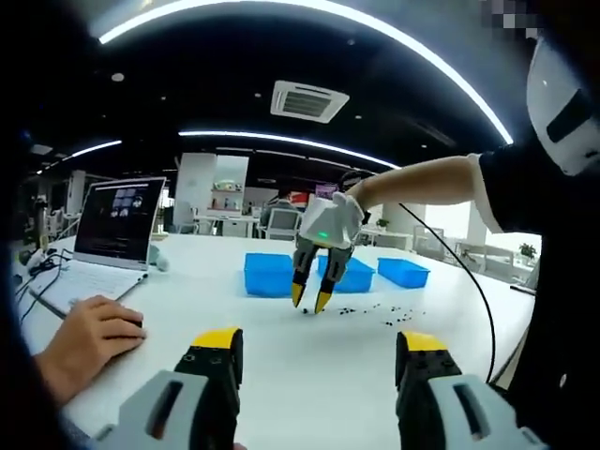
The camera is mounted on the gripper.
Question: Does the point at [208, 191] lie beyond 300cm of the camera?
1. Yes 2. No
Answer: 1. Yes

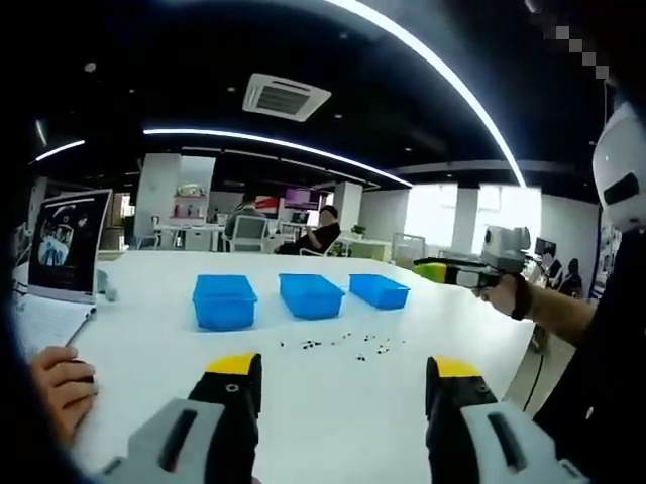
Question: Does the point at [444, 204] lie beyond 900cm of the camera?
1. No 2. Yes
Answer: 1. No

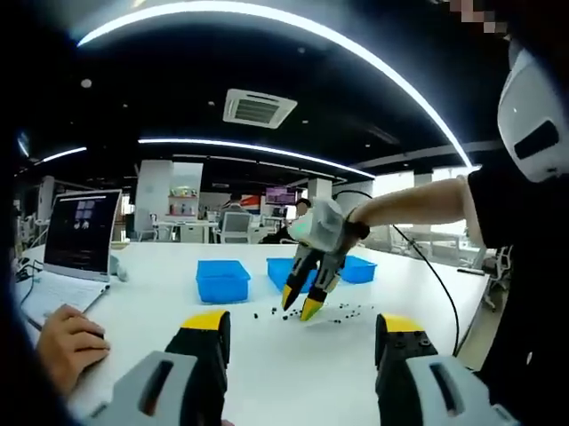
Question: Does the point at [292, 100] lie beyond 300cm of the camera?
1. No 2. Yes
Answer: 1. No

